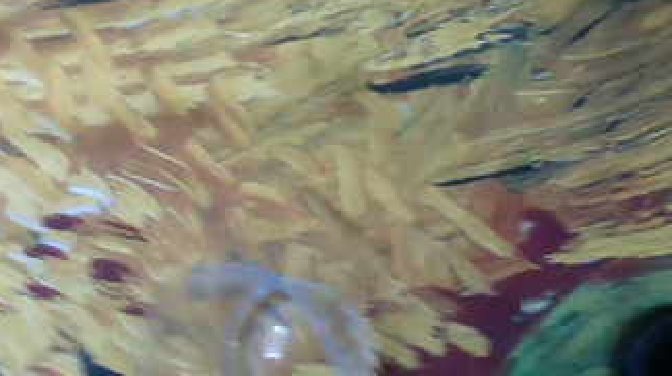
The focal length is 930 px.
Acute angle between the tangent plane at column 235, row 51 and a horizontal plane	0°
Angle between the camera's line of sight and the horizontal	75°
